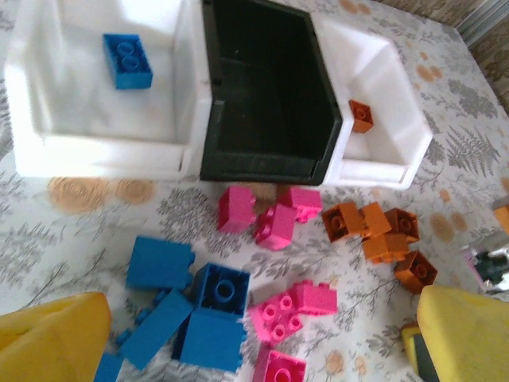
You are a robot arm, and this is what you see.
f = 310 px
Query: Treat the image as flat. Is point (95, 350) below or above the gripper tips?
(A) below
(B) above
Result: (A) below
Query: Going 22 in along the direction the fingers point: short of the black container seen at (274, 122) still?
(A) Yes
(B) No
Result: (B) No
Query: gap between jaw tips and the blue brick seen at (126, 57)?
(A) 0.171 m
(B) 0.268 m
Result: (B) 0.268 m
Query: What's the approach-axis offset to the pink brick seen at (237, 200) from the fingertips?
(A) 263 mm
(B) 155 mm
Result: (B) 155 mm
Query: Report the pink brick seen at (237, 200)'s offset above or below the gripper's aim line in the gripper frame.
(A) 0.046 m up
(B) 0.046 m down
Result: (B) 0.046 m down
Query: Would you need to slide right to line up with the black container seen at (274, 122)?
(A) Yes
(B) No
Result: (A) Yes
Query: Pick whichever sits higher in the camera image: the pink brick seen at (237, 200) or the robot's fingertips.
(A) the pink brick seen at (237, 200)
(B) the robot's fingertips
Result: (A) the pink brick seen at (237, 200)
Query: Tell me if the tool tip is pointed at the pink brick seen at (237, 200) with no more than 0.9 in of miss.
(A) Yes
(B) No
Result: (B) No
